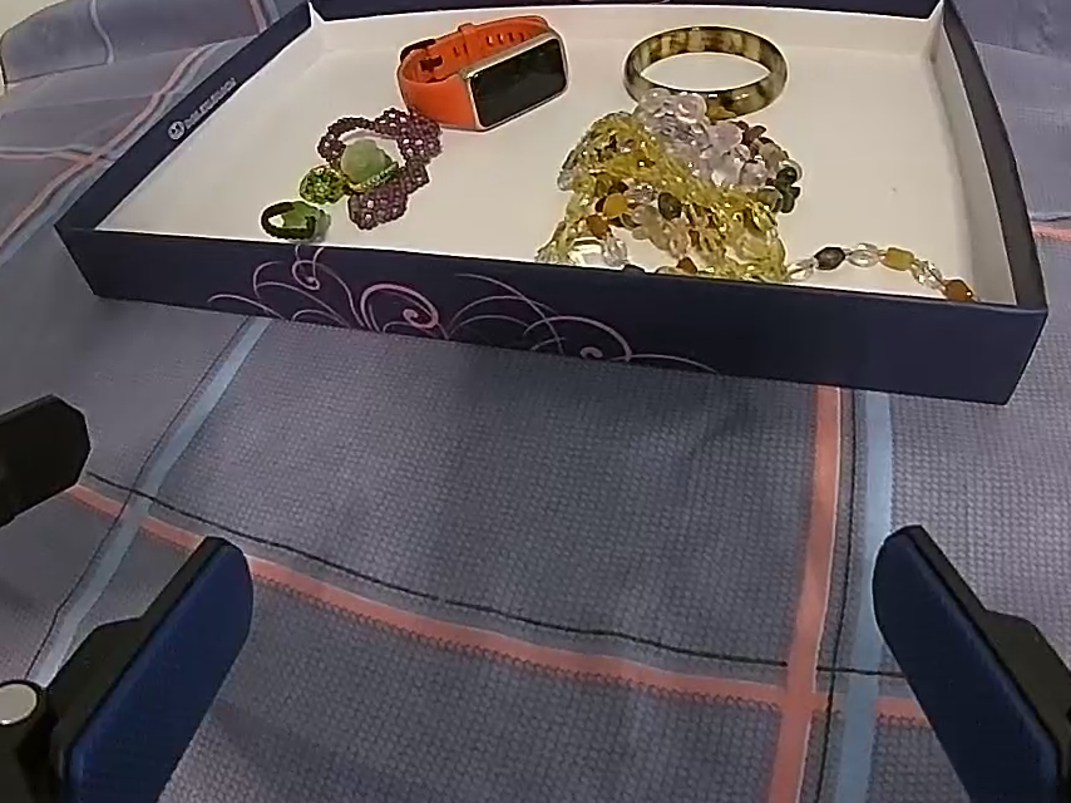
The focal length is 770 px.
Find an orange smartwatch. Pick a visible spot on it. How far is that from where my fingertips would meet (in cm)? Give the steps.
Where the fingertips would meet: pixel (564, 540), depth ≈ 12.9 cm
Orange smartwatch: pixel (480, 74), depth ≈ 26.0 cm
Forward = object depth − fingertip depth = 26.0 − 12.9 = 13.1 cm
Right of the fingertips ≈ -2.8 cm
Down from the fingertips ≈ -12.6 cm
Total distance = √(forward² + right² + down²) = √(13.1² + (-2.8)² + (-12.6)²) = 18.4 cm
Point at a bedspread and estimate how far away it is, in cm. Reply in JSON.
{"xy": [564, 771], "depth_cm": 12.1}
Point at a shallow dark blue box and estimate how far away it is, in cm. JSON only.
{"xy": [745, 329], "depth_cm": 16.8}
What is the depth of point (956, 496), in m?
0.147
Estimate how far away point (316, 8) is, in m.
0.346
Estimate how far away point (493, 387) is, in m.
0.190
